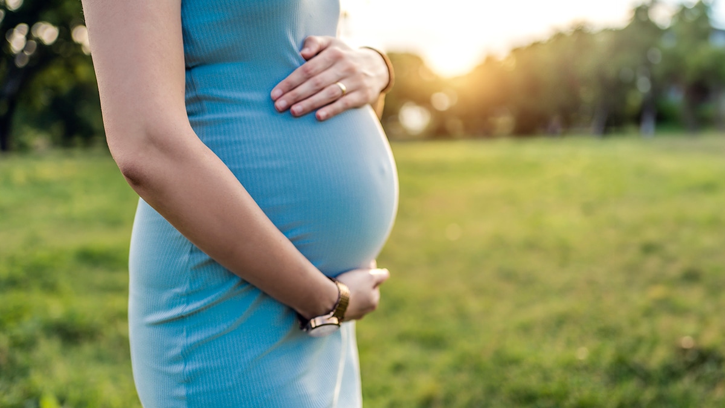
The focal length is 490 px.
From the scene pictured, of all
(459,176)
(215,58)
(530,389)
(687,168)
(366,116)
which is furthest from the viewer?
(459,176)

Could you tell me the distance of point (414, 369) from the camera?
3.10 metres

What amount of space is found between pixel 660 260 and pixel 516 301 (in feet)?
5.09

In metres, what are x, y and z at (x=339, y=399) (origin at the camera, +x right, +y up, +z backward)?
(-0.05, -0.42, -1.06)

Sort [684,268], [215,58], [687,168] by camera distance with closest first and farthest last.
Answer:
[215,58] < [684,268] < [687,168]

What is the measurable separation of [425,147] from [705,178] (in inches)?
620

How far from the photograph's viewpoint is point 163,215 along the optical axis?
2.51 feet

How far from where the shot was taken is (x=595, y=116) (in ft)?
97.9

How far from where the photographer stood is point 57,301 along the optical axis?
3.51 m

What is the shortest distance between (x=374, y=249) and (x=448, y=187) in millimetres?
8769

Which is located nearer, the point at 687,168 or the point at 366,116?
the point at 366,116

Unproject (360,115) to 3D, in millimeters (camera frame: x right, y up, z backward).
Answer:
(-5, 193, -1072)

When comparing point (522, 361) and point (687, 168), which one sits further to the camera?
point (687, 168)

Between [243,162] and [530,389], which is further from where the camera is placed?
[530,389]

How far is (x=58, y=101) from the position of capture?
9.50 meters

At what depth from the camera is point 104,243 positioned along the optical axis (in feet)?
15.8

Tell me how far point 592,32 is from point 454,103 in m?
14.1

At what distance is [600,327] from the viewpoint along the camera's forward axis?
3.32 m

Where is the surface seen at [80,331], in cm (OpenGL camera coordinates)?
(-183, -83, -317)

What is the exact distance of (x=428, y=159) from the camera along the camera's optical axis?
13812mm

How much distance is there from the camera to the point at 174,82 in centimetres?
75

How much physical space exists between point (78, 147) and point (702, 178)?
13.2 meters

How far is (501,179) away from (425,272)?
537 centimetres
